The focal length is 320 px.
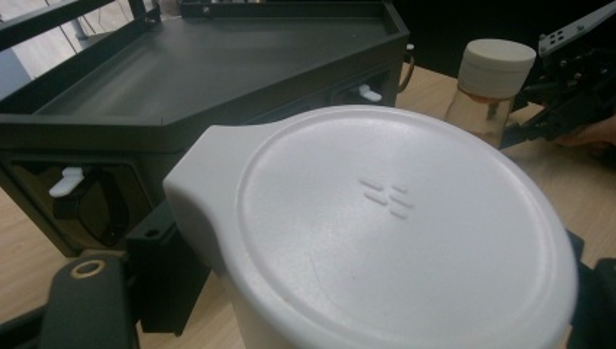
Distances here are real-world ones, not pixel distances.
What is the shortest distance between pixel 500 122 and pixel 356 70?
0.422 ft

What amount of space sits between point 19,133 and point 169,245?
148mm

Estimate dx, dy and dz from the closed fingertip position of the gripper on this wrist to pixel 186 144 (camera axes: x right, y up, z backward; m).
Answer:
(-0.073, 0.023, -0.051)

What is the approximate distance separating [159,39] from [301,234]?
1.047 ft

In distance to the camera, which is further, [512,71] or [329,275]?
[512,71]

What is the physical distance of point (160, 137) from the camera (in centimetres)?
15.5

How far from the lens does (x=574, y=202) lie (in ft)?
0.860

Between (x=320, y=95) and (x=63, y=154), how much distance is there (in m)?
0.155

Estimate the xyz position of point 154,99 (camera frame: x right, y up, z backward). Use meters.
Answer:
(-0.107, 0.053, -0.220)

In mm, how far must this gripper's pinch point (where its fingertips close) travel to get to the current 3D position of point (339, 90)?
133

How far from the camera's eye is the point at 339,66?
8.63 inches

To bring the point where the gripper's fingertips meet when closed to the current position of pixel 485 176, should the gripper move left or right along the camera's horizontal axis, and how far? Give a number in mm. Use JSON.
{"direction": "right", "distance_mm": 35}

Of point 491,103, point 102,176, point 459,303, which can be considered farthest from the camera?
point 491,103

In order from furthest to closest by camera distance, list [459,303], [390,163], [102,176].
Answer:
[102,176] > [390,163] > [459,303]

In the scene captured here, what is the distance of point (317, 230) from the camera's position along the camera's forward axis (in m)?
0.066

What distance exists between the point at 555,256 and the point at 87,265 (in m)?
0.103

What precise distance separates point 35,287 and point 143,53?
0.204 m

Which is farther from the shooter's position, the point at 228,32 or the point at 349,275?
the point at 228,32

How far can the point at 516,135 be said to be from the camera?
0.287 m

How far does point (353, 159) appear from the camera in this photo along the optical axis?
8.1cm

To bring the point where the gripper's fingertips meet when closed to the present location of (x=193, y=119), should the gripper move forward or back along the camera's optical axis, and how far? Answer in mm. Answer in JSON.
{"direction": "forward", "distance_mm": 47}

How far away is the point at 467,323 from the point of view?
2.19 inches

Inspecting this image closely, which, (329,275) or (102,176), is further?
(102,176)

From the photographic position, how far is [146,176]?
0.561ft

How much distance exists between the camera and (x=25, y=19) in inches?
7.63

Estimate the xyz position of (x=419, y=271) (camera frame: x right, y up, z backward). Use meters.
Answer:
(0.022, -0.019, -0.062)

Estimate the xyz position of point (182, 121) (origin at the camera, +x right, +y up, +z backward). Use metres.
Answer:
(-0.063, 0.027, -0.157)
